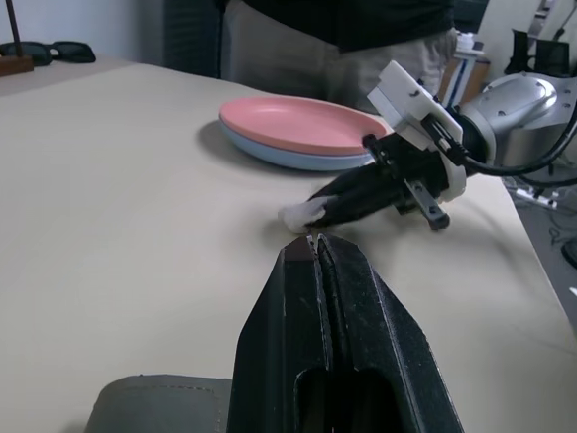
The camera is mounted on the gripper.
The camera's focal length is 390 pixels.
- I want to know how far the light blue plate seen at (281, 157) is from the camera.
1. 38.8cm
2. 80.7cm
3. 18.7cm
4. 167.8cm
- 1
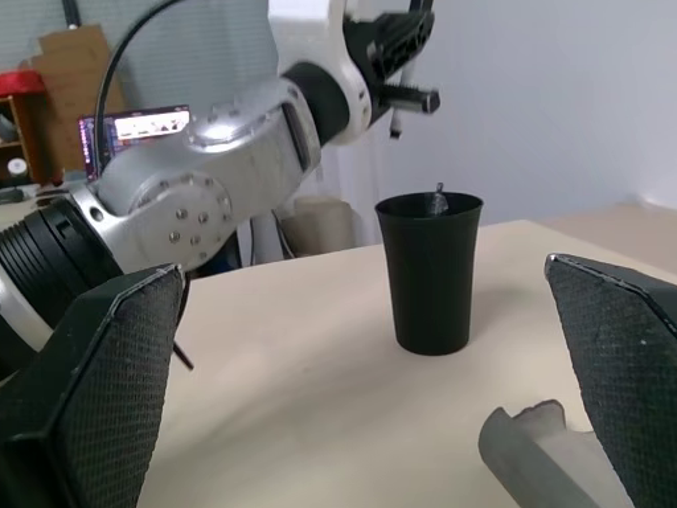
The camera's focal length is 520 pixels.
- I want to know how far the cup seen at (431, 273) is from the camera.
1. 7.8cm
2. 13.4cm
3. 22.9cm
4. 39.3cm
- 4
